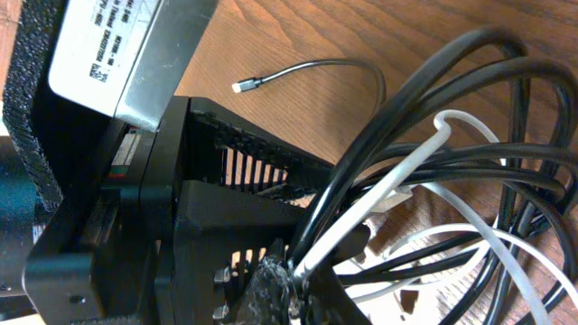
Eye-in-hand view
* **nearer to lens (point [287, 150] / point [76, 159]):** point [76, 159]
* **direct distance point [43, 208]–point [287, 150] (inches):** 4
* **point [76, 159]–point [230, 104] distance (inches):** 9
* **measured depth of point [43, 208] (inches):** 3
